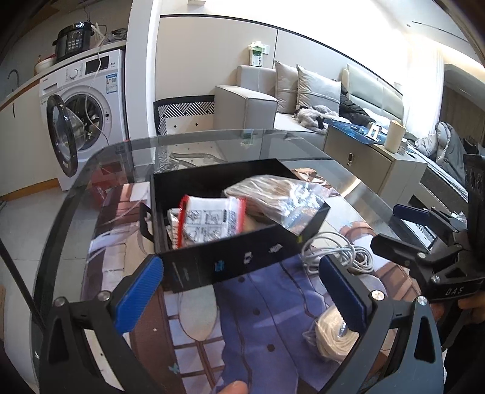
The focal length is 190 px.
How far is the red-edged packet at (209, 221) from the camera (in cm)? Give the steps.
Actual size ~ 6.3 cm
Edges: (178, 221), (243, 223)
Apparent size = sqrt((243 - 178)**2 + (223 - 221)**2) = 65 px
Depth = focal length * actual size / apparent size = 190 * 6.3 / 65 = 18.4 cm
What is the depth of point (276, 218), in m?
0.167
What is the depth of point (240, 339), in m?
0.139
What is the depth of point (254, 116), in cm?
89.5
